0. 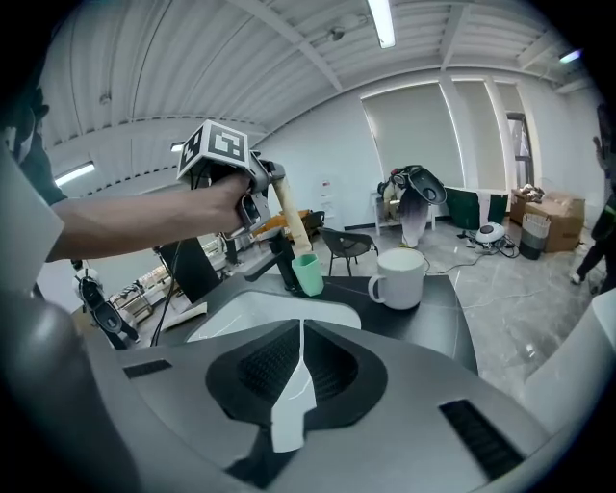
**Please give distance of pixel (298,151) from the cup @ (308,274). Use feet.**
around 10.8 feet

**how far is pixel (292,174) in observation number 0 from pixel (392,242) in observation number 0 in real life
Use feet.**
around 8.3 feet

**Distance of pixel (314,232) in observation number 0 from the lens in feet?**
around 10.9 feet

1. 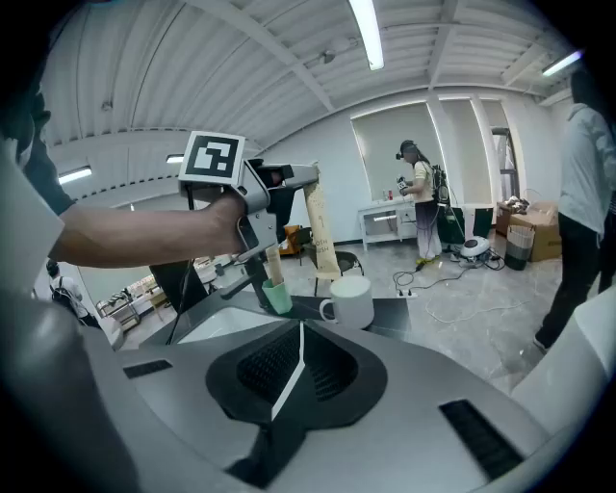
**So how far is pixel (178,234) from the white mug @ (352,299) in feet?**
around 0.9 feet

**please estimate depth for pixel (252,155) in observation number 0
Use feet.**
around 0.6 feet

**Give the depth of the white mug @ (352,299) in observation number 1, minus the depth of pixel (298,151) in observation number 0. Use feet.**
-8.5 feet

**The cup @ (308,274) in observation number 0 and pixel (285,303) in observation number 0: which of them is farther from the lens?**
pixel (285,303) in observation number 0

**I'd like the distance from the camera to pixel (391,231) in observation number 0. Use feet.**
around 7.7 feet

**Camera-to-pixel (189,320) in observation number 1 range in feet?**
around 1.5 feet

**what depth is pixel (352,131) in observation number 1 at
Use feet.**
around 7.5 feet

